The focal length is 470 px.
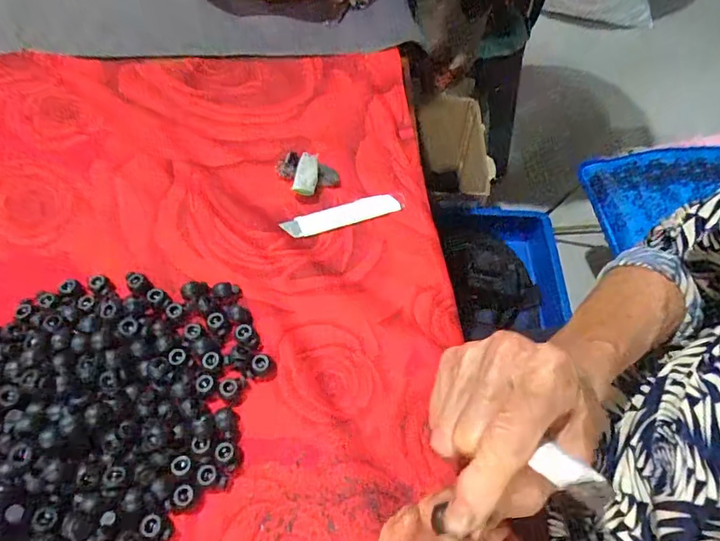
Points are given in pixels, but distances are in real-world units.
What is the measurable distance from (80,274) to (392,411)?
0.258 metres

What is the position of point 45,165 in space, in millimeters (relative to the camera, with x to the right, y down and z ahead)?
(-280, -93, 420)

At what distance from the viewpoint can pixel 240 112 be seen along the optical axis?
46.3 centimetres

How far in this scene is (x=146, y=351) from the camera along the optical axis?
12.60 inches

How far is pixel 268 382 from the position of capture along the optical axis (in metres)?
0.325

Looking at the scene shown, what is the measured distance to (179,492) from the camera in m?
0.284

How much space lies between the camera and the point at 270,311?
351 millimetres

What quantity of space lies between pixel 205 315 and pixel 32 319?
0.383 ft

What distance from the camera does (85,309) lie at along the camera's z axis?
1.113 ft

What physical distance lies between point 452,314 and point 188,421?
202 mm

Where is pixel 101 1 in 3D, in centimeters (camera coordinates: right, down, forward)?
(-33.5, -34.8, 61.0)

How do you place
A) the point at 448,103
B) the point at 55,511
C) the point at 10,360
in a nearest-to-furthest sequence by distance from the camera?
1. the point at 55,511
2. the point at 10,360
3. the point at 448,103

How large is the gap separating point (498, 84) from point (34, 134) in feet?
2.474

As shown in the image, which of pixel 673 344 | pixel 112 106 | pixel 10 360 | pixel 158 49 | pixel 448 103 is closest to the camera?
pixel 10 360

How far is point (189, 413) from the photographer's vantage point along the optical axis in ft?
0.997

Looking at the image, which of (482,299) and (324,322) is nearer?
(324,322)

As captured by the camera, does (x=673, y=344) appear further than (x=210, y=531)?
Yes

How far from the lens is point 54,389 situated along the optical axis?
0.944 feet

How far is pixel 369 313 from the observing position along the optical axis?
13.78 inches

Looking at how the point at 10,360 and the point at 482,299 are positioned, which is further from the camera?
the point at 482,299

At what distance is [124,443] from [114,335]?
0.073m

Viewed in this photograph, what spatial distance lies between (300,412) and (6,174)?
13.37 inches

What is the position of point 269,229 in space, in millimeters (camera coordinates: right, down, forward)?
(-75, -34, 387)
